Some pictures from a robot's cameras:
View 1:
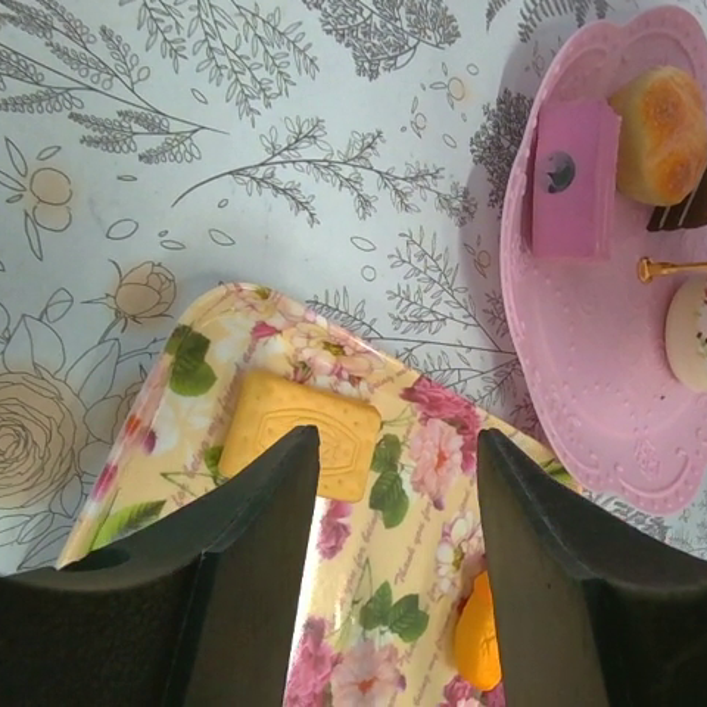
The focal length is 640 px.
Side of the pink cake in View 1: right.
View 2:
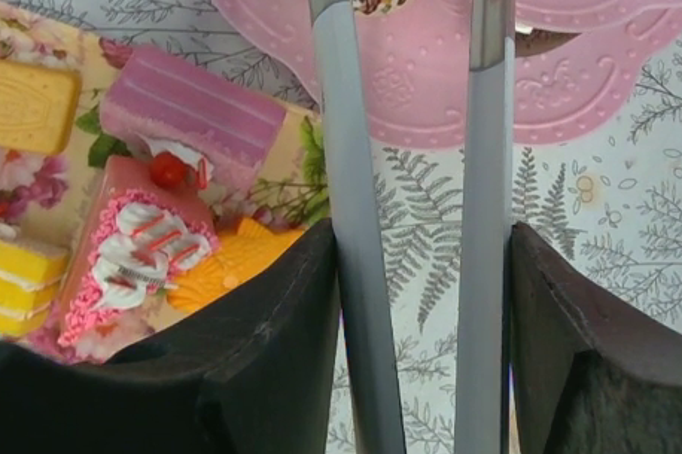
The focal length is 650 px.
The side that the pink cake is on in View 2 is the left.
